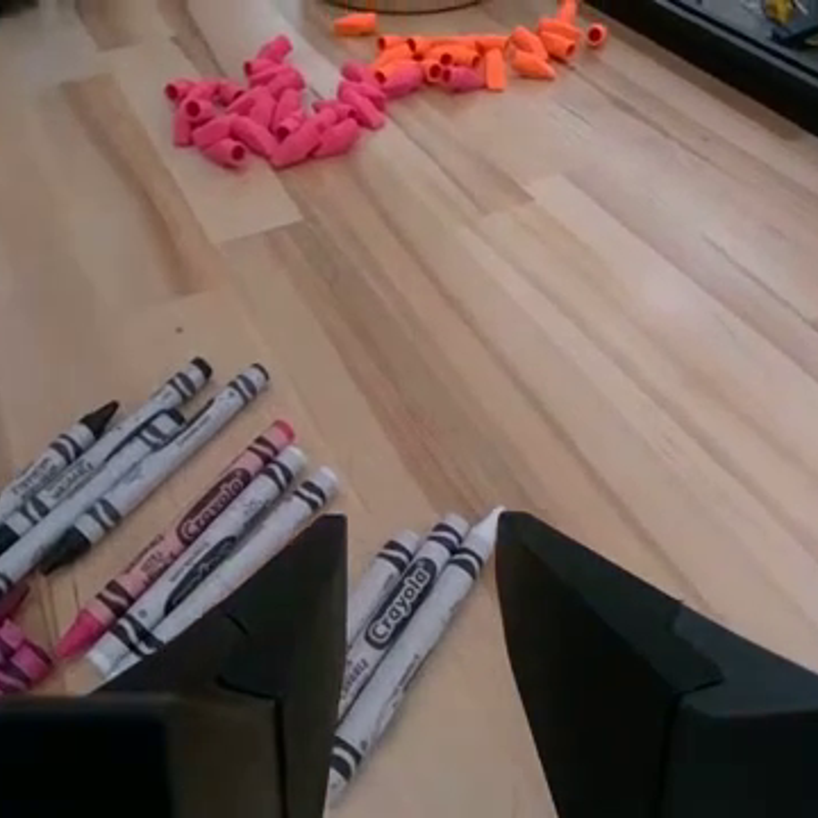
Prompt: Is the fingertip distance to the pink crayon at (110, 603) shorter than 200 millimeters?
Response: Yes.

